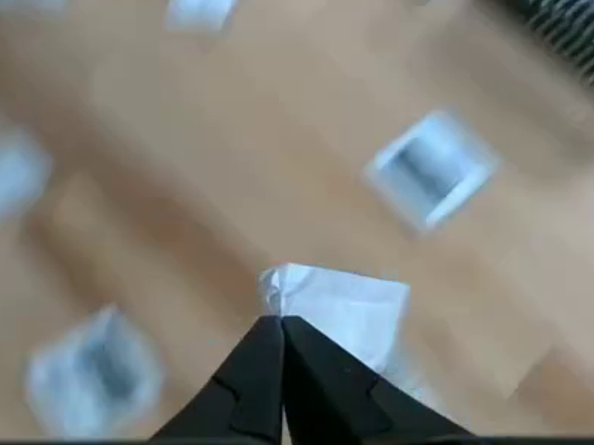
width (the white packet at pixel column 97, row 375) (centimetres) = 6
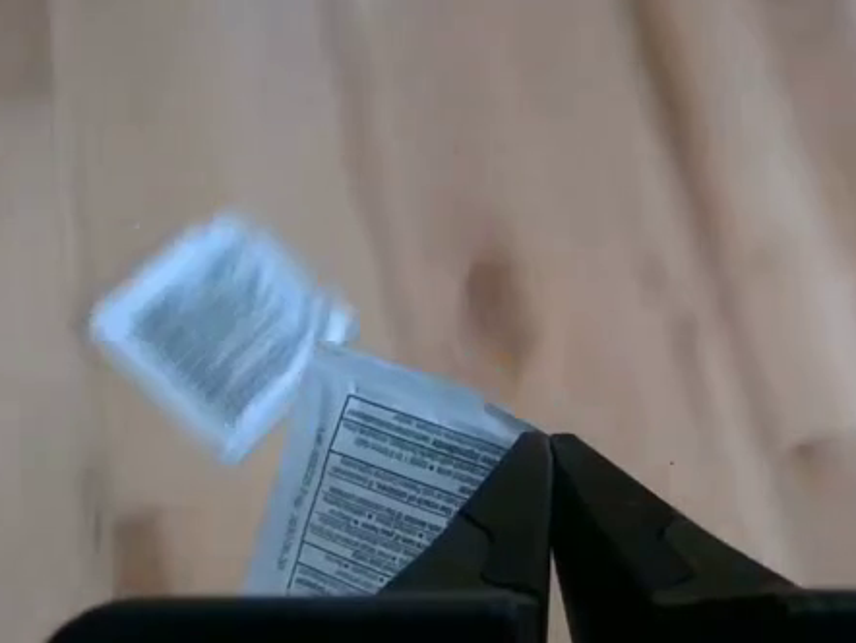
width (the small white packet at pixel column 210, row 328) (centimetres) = 6
